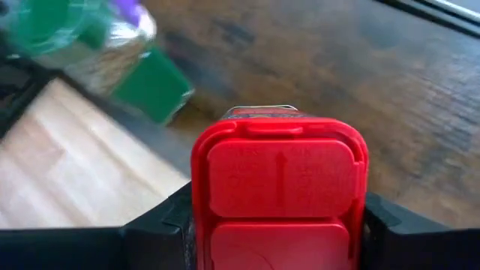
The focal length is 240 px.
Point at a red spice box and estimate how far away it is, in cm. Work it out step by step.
Pixel: (279, 196)
Endpoints: (192, 187), (366, 187)
Span in the image = 366 − 192 = 174 px
Actual span ≈ 4.8 cm
Depth = focal length × actual span ÷ span in the image = 240 × 4.8 ÷ 174 = 6.6 cm
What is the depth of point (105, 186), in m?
0.328
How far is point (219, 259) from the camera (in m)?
0.068
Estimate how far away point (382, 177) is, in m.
0.167
